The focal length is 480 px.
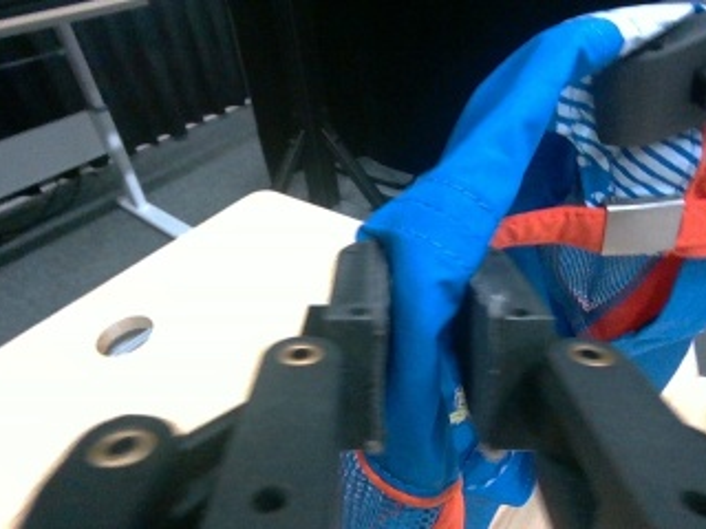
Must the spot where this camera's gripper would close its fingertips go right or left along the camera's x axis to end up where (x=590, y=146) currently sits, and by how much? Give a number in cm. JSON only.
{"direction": "right", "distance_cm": 4.6}

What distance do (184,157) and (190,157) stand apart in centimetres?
3.1

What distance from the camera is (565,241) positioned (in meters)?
0.134

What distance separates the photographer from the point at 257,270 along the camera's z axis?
487 mm

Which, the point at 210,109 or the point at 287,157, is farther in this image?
the point at 210,109

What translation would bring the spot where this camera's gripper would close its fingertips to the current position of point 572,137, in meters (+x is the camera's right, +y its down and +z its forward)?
(0.041, -0.040, 0.005)

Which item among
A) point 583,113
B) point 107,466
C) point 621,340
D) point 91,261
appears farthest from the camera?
point 91,261

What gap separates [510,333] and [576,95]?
70mm

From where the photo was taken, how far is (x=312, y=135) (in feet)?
4.888

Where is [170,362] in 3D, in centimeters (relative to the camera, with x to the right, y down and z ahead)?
(-14.9, 8.1, 40.0)

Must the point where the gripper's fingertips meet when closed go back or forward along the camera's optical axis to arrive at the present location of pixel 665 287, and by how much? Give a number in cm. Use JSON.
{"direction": "forward", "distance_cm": 4.6}

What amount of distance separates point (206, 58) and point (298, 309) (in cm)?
213.8

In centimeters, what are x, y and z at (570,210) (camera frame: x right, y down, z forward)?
(6.0, -1.5, 13.0)

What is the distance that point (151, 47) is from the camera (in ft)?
6.633

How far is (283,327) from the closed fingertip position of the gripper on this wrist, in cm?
31.9

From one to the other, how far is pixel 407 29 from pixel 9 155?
3.979ft

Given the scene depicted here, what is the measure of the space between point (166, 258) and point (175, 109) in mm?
1925

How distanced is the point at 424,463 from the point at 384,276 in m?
0.042

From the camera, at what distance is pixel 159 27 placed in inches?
79.65

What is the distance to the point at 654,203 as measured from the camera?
0.405ft

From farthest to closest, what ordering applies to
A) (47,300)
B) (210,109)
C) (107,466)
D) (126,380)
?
1. (210,109)
2. (47,300)
3. (126,380)
4. (107,466)

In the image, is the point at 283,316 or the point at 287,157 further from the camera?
the point at 287,157

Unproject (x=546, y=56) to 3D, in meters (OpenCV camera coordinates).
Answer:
(0.037, -0.040, 0.090)

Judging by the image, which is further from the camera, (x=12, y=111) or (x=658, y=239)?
(x=12, y=111)

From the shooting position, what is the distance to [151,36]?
200.5 centimetres

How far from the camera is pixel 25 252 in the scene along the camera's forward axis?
1661mm

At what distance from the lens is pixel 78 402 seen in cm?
37.7
